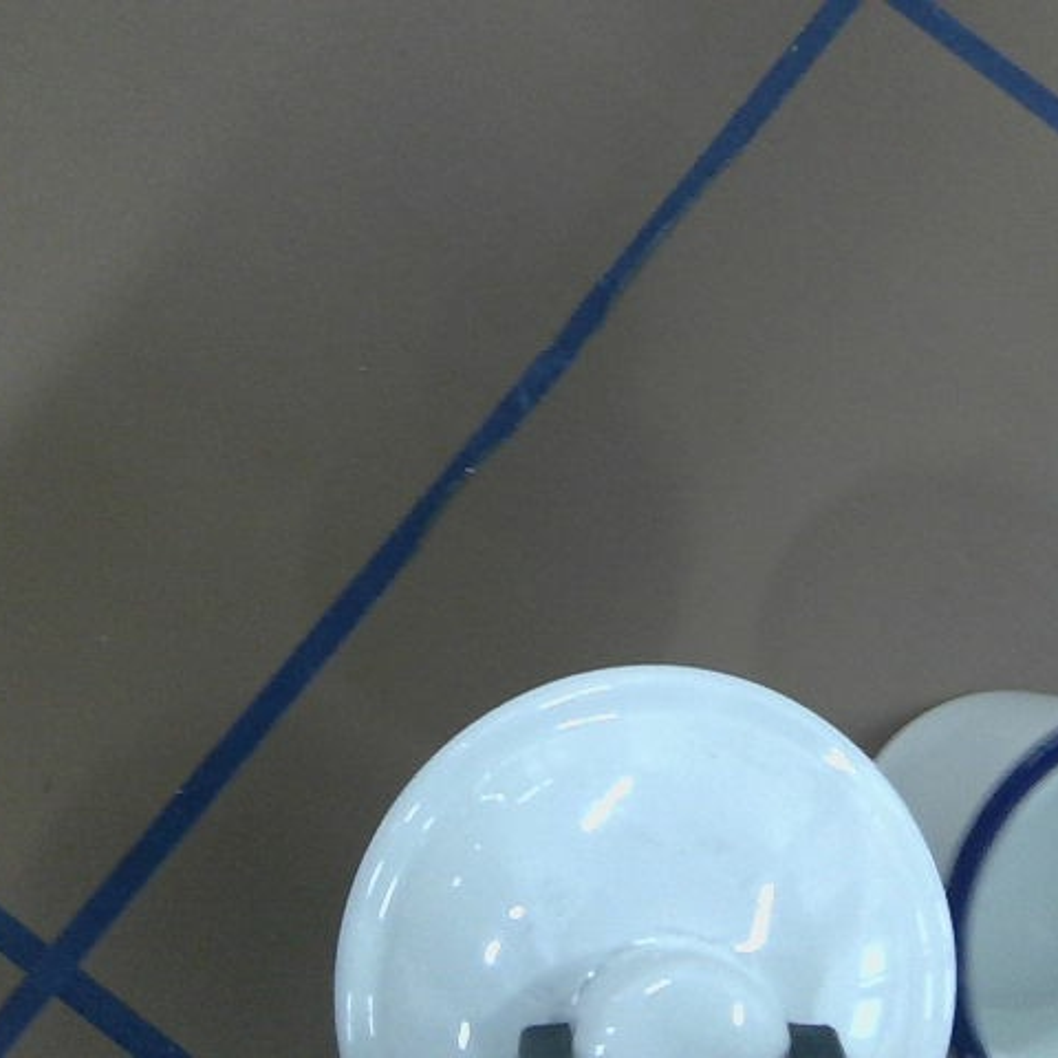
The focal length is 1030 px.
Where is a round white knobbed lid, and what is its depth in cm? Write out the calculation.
Location: (653, 860)
Edge pixels: (364, 861), (931, 861)
Apparent size = 931 - 364 = 567 px
True size ≈ 9.8 cm
Distance = focal length × true size / apparent size = 1030 × 9.8 / 567 = 17.8 cm
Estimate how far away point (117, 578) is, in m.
0.31
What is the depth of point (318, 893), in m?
0.30
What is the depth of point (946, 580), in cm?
32.3
